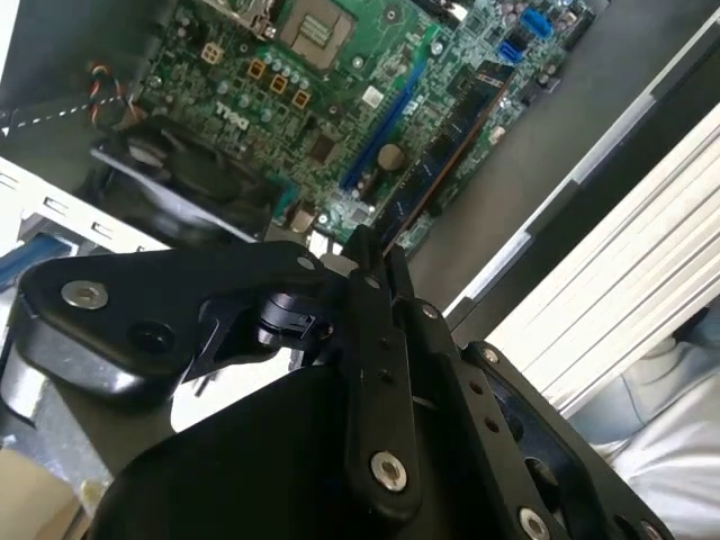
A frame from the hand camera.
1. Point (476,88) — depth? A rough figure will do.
About 141 millimeters
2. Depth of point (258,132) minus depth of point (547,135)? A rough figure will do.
About 49 millimeters
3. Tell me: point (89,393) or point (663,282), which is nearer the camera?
Point (89,393)
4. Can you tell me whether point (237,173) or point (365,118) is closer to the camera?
Point (237,173)
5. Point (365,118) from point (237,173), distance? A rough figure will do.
About 111 millimeters
